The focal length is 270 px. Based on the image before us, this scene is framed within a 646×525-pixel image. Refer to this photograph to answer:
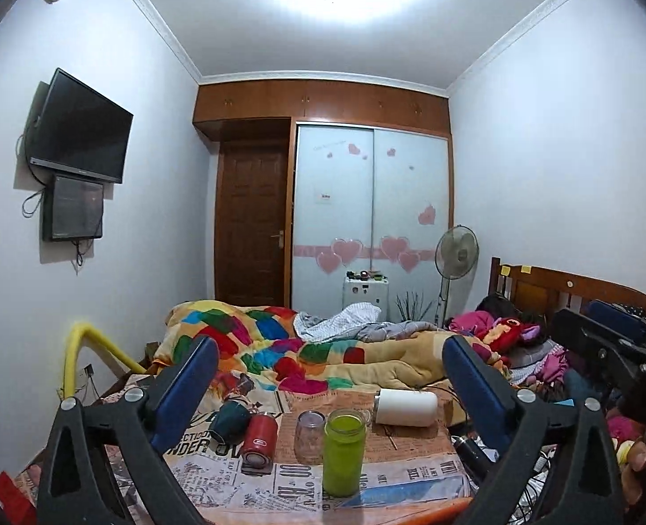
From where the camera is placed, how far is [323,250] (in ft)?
8.088

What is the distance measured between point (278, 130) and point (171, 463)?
9.410ft

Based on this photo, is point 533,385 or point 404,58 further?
point 404,58

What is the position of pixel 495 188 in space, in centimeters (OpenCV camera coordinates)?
(129.3, -55.4, 170.1)

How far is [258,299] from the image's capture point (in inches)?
122.85

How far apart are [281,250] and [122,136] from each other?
84.02 inches

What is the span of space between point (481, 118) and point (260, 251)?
264.7 centimetres

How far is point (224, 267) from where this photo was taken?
10.111 ft

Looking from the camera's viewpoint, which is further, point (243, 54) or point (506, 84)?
point (243, 54)

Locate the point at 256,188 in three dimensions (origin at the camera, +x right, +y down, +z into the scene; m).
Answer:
(-0.763, -0.847, 2.988)

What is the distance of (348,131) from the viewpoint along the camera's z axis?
2346mm

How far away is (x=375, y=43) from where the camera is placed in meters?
1.644

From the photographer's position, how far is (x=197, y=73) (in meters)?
2.000

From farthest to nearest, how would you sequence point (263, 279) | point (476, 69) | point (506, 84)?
point (263, 279) > point (476, 69) > point (506, 84)

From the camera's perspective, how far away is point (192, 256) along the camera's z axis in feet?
8.642

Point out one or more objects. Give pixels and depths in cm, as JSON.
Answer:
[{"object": "small table", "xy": [419, 475], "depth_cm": 37.2}]

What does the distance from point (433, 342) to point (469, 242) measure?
1340 millimetres

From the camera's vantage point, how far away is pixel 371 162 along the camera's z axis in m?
2.382
